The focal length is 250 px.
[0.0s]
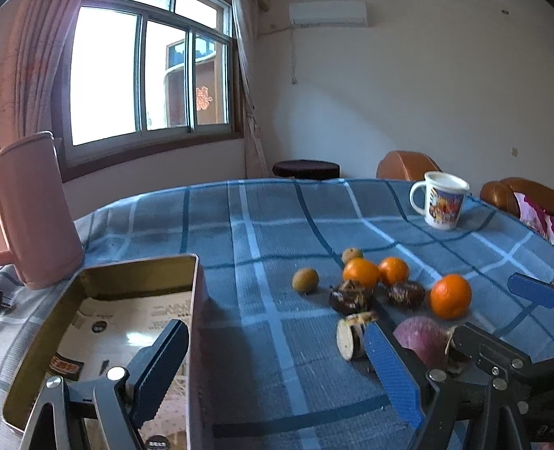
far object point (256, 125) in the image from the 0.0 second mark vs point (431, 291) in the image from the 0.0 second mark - point (256, 125) in the image from the 0.0 second mark
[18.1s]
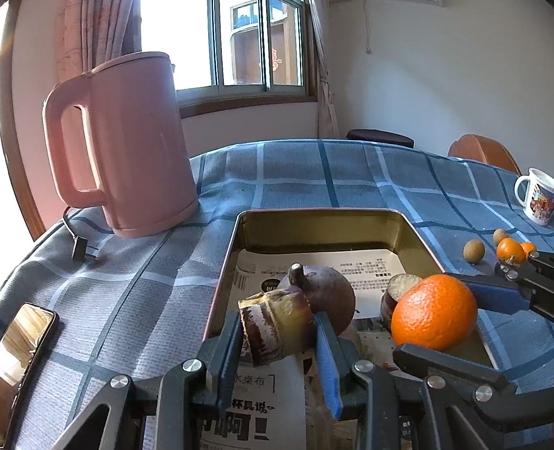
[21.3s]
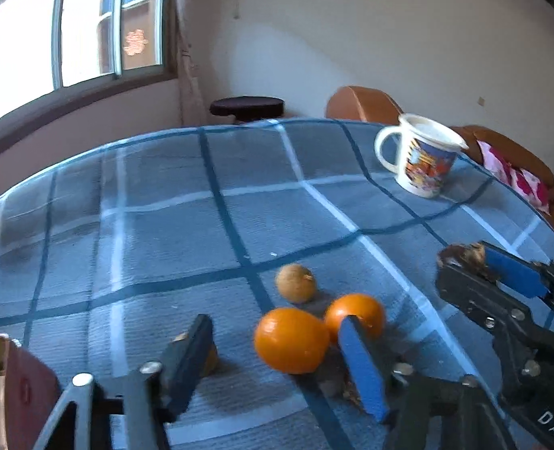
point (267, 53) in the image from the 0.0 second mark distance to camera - 2.3 m
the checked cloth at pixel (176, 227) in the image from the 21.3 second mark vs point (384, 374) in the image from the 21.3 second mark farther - the checked cloth at pixel (176, 227) in the image from the 21.3 second mark
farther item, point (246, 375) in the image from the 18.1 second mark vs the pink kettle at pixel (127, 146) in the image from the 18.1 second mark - the pink kettle at pixel (127, 146) in the image from the 18.1 second mark
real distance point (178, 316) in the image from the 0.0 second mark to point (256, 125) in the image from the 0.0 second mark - 2.5 m
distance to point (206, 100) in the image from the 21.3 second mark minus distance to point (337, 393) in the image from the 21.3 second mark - 2.1 m
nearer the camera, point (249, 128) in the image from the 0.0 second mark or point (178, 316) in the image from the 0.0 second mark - point (178, 316) in the image from the 0.0 second mark
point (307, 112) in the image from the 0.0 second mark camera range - 2.4 m
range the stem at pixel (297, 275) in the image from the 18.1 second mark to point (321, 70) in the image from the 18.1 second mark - 2.5 m
